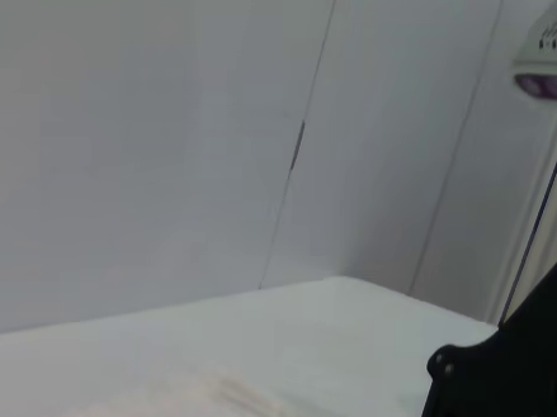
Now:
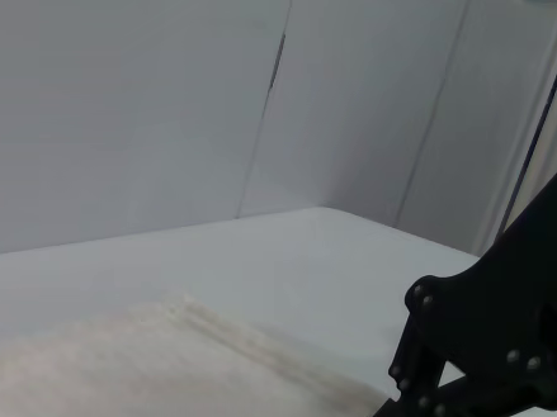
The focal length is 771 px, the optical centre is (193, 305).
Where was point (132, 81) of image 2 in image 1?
[166, 169]
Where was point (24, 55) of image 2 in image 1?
[72, 151]
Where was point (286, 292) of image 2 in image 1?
[311, 362]
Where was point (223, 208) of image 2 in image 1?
[248, 281]
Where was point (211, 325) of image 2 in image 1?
[243, 395]
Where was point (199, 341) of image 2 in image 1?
[234, 411]
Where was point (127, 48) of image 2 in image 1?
[162, 141]
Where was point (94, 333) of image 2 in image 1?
[136, 405]
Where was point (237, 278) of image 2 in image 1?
[265, 348]
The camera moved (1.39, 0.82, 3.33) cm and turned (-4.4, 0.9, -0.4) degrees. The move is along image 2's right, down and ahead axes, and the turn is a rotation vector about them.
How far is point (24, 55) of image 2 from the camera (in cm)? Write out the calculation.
Match in image 1: (72, 151)
Lens distortion: small
With the camera's turn undone = (72, 151) rotated by (4.4, -0.9, 0.4) degrees = (58, 87)
Shift in x = 58 − 24 = 34 px
Pixels from centre = 58 − 193 = -135 px
Depth = (focal length × move right − pixels from centre × move ahead) ÷ shift = (771 × 1.39 − (-135) × 3.33) ÷ 34 = (1071.69 − (-449.55)) ÷ 34 = 1521.24 ÷ 34 = 44.7 cm
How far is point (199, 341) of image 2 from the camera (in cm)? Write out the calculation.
Match in image 1: (234, 411)
Lens distortion: small
With the camera's turn undone = (234, 411) rotated by (4.4, -0.9, 0.4) degrees = (221, 351)
Shift in x = 221 − 199 = 22 px
Pixels from centre = 221 − 193 = 28 px
Depth = (focal length × move right − pixels from centre × move ahead) ÷ shift = (771 × 1.39 − 28 × 3.33) ÷ 22 = (1071.69 − 93.24) ÷ 22 = 978.45 ÷ 22 = 44.5 cm
